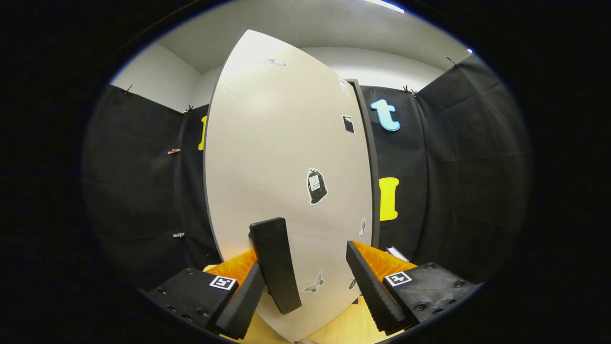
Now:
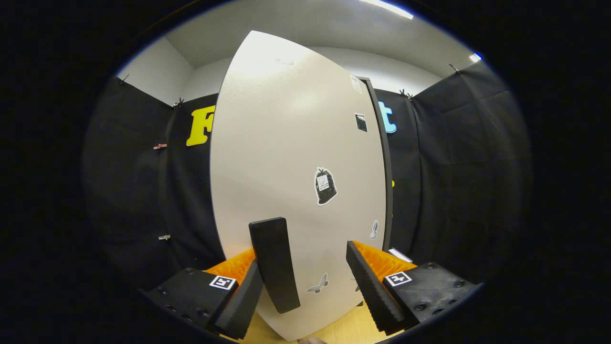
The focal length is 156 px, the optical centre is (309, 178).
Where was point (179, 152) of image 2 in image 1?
[192, 155]
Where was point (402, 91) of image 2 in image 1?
[405, 88]
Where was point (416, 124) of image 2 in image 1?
[421, 120]
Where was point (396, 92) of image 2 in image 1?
[399, 89]
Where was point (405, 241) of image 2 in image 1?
[411, 240]
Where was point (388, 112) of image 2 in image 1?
[391, 109]
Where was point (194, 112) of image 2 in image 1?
[203, 118]
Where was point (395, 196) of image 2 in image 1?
[398, 194]
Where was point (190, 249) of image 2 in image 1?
[202, 245]
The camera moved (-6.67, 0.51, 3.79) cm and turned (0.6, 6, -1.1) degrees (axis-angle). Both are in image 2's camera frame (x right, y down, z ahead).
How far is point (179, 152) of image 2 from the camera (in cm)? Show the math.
In image 1: (192, 155)
Lens distortion: too large to triangulate
Estimated depth ~ 76.2 cm
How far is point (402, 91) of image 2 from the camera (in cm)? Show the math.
In image 1: (405, 88)
Lens distortion: too large to triangulate
Estimated depth ~ 93.5 cm
